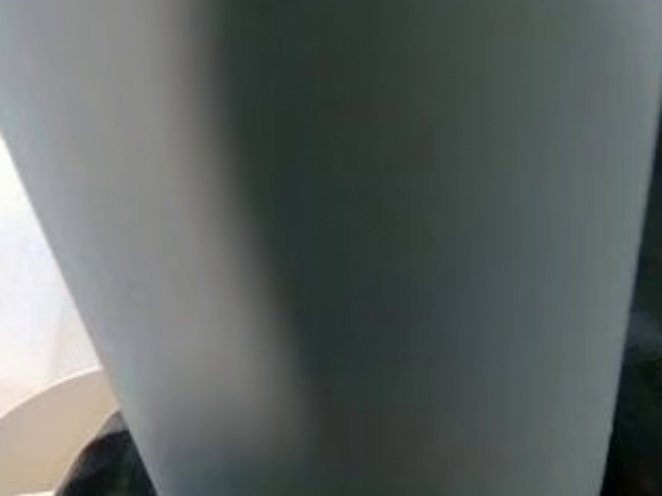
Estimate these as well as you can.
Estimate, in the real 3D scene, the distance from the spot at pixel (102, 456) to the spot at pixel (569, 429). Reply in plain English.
Taking depth into account, the spot at pixel (102, 456) and the spot at pixel (569, 429) are 3.7 cm apart.

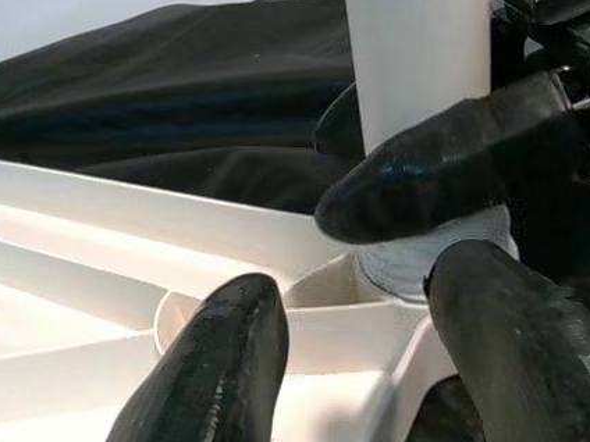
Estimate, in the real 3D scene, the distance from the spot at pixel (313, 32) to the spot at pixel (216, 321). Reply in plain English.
Taking depth into account, the spot at pixel (313, 32) and the spot at pixel (216, 321) are 35.4 cm apart.

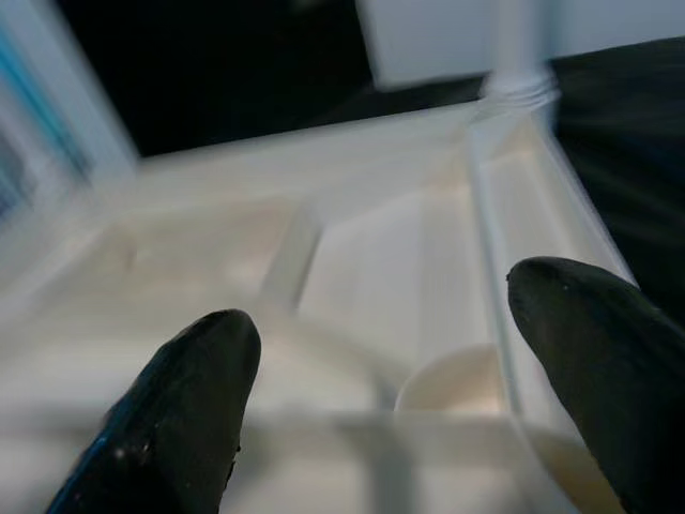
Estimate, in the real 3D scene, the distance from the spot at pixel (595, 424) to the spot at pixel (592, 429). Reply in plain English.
Taking depth into account, the spot at pixel (595, 424) and the spot at pixel (592, 429) are 0.2 cm apart.

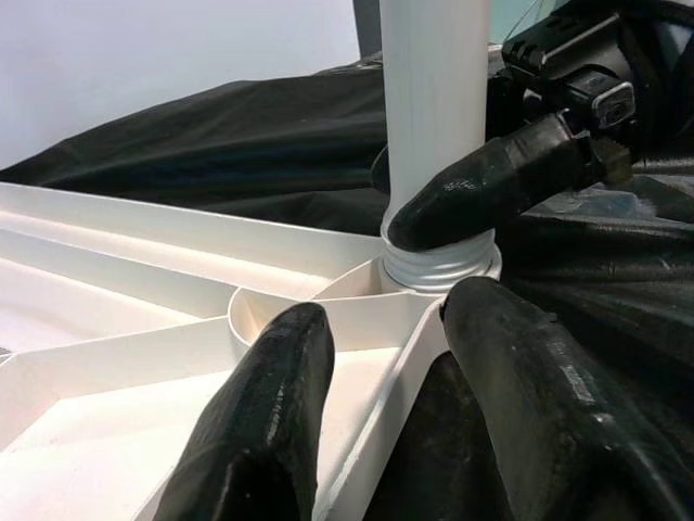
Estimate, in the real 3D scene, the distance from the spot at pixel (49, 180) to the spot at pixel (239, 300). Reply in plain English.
Taking depth into account, the spot at pixel (49, 180) and the spot at pixel (239, 300) are 31.4 cm apart.

